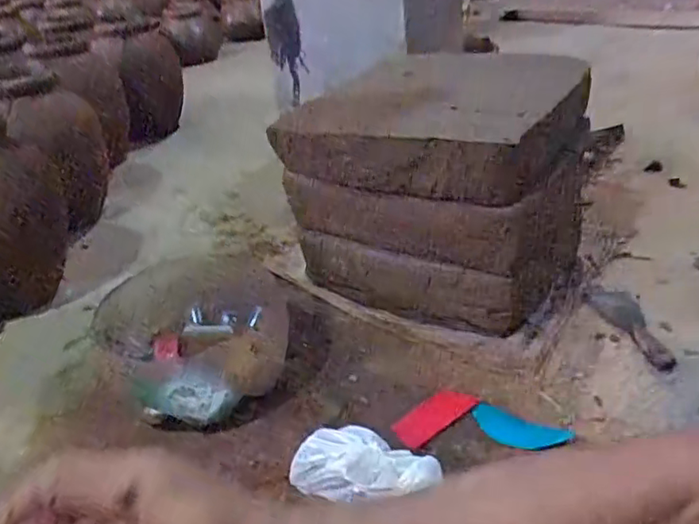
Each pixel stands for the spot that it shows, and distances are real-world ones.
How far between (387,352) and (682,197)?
2.223 ft

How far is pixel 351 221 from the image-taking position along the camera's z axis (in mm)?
868

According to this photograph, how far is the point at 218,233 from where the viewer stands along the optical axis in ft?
3.869

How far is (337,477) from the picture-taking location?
0.613m

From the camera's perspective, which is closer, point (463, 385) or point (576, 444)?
point (576, 444)

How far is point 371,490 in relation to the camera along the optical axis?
0.605 metres

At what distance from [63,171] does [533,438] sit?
107.1cm

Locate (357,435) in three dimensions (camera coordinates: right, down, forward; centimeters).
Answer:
(0.9, 18.8, 65.0)

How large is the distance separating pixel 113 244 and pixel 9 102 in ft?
1.120

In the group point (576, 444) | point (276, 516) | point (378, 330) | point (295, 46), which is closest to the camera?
point (276, 516)

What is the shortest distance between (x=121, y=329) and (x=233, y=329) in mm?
157

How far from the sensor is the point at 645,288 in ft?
2.990

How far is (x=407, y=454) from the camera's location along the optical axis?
0.625 m

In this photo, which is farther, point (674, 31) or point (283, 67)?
point (674, 31)

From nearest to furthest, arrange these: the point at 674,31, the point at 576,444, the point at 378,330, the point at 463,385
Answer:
the point at 576,444
the point at 463,385
the point at 378,330
the point at 674,31

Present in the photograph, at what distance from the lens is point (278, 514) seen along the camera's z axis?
33.5cm

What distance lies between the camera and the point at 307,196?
35.36 inches

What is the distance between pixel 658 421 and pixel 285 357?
0.488 meters

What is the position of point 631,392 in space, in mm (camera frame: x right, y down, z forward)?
(346, 160, 736)

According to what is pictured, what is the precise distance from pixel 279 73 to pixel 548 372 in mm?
1088

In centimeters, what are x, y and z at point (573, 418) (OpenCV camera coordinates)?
(26.4, 18.4, 70.6)

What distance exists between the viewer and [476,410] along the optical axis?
71.9 cm

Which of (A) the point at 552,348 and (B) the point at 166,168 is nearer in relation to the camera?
(A) the point at 552,348
